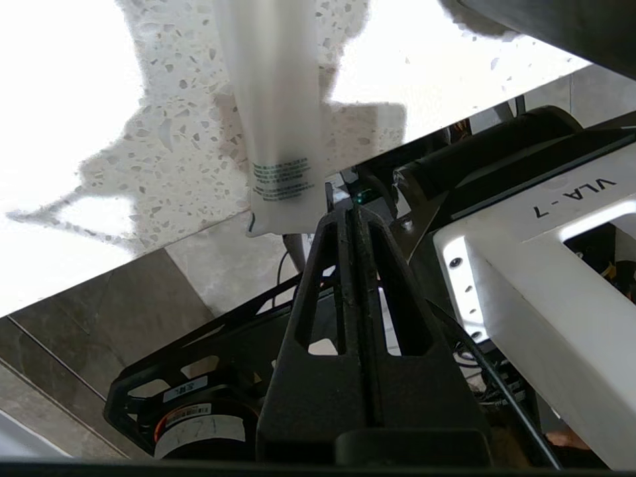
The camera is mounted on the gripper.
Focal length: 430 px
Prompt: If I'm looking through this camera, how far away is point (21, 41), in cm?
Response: 15.0 centimeters.

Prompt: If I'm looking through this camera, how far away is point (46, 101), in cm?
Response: 16.1 centimeters.

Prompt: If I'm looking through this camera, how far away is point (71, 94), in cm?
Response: 16.2 centimeters.

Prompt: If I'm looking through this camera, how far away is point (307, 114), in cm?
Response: 17.1 centimeters.

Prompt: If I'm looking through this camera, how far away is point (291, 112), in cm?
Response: 16.8 centimeters.

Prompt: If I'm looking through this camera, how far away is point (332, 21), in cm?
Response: 16.7 centimeters.

